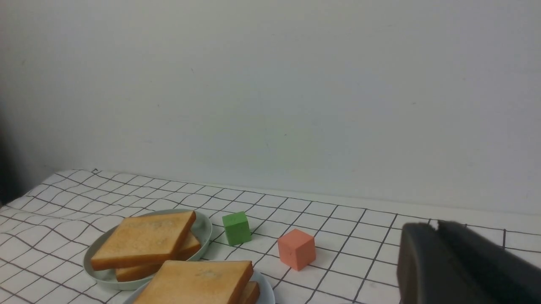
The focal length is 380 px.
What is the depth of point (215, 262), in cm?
46.8
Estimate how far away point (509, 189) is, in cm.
56.0
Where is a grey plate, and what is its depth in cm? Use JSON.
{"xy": [104, 277], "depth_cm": 52.9}
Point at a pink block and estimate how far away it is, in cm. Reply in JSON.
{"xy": [296, 243], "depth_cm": 50.4}
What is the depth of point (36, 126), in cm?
99.4
